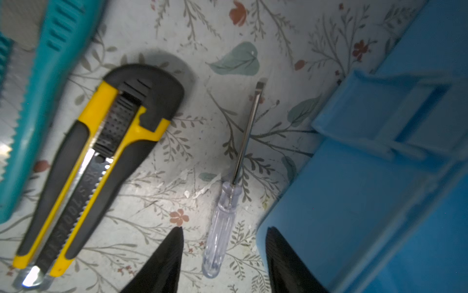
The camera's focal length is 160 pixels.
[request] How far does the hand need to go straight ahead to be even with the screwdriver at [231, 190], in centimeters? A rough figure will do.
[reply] Approx. 4 centimeters.
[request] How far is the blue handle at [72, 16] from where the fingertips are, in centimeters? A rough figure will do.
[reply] The gap is 13 centimeters.
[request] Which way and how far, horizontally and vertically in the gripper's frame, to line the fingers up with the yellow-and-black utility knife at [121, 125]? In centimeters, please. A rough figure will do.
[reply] It's 5 centimeters to the left and 6 centimeters up in the gripper's frame.
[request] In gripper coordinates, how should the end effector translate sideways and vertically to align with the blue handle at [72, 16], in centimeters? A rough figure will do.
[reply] To center the blue handle at [72, 16] on the tool axis, the gripper moves 7 centimeters to the left and 10 centimeters up.
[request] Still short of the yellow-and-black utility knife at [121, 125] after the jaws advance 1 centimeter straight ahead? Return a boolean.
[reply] True
